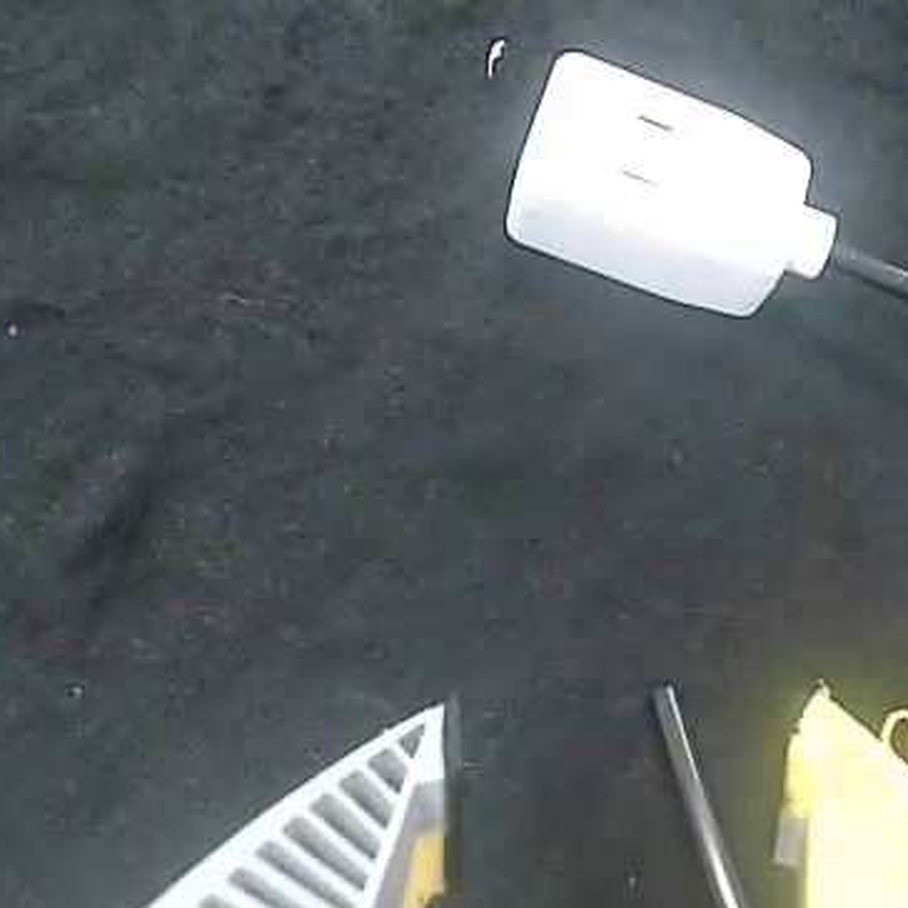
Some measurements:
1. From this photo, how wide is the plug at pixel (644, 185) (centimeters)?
Around 3.3 cm
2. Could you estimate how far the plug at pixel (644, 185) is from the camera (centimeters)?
Around 19.5 cm
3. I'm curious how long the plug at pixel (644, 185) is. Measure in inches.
Around 2.2 in
